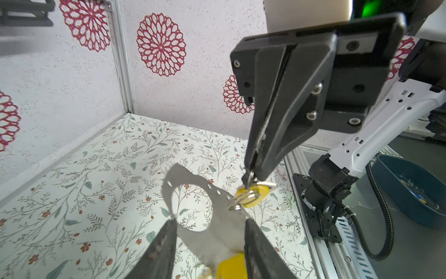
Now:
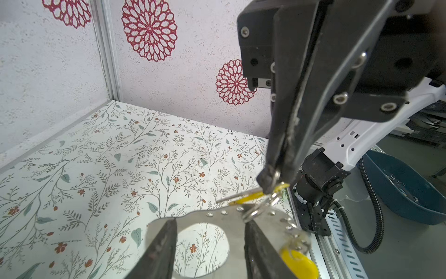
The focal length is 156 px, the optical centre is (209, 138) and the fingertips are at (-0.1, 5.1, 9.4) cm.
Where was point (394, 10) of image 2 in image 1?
[346, 49]
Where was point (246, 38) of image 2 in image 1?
[238, 68]
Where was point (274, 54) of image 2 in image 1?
[254, 85]
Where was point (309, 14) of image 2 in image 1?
[278, 55]
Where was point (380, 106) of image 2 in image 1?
[348, 120]
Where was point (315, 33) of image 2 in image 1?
[281, 71]
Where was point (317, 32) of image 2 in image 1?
[283, 71]
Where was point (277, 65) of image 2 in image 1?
[255, 94]
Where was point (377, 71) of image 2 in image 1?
[341, 93]
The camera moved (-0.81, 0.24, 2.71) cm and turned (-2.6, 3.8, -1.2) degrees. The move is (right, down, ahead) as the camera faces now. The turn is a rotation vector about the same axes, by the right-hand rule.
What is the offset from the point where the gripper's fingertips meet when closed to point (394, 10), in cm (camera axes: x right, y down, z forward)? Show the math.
Same point in image 1: (346, 49)
Lens distortion: small
With the camera's turn undone = (346, 49) rotated by (2.6, -3.8, 1.2) degrees = (334, 47)
Shift in x = 334 - 394 = -60 px
Pixels from centre = 334 - 209 = 125 px
Depth = (focal length × move right - pixels from centre × move ahead) / shift = (156 × (-0.81) - 125 × 2.71) / (-60) = (-126.36 - 338.75) / (-60) = -465.11 / (-60) = 7.8 cm
Right of the camera ≈ 9.3 cm
Down from the camera ≈ -5.9 cm
From the fingertips = (right, down, depth) - fingertips = (9.3, -5.9, 7.8) - (-0.1, 5.1, 9.4) = (9.4, -11.0, -1.6) cm
Would closing now pinch that exact spot? no
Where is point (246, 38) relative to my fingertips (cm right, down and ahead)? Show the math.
Same point in image 1: (238, 68)
Lens distortion: small
With the camera's turn undone = (238, 68) rotated by (2.6, -3.8, 1.2) degrees = (229, 61)
Shift in y = 61 - 38 = 23 px
Pixels from centre = 61 - 138 = -77 px
Depth = (focal length × move down - pixels from centre × move ahead) / shift = (156 × 0.24 - (-77) × 2.71) / 23 = (37.44 - (-208.67)) / 23 = 246.11 / 23 = 10.7 cm
Right of the camera ≈ 2.6 cm
Down from the camera ≈ -6.4 cm
From the fingertips = (right, down, depth) - fingertips = (2.6, -6.4, 10.7) - (-0.1, 5.1, 9.4) = (2.7, -11.5, 1.3) cm
Would closing now pinch that exact spot? no
